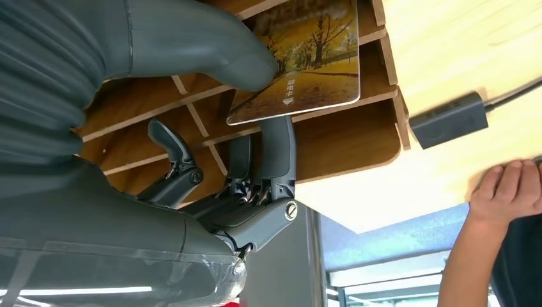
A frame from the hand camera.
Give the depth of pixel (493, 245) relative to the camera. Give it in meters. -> about 0.386 m
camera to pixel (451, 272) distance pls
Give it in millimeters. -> about 414 mm
